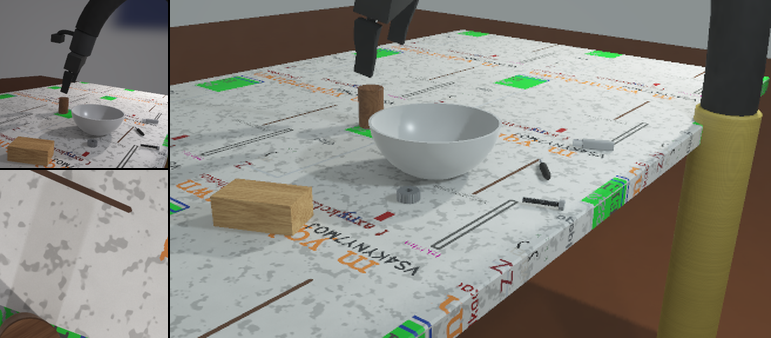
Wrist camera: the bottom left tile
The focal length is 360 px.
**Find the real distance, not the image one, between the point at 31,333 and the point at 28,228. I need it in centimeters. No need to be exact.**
8

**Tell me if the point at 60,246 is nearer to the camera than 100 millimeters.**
no

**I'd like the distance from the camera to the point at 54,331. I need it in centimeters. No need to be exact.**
18

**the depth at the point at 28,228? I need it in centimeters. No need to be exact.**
24

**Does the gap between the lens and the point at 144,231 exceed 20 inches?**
no

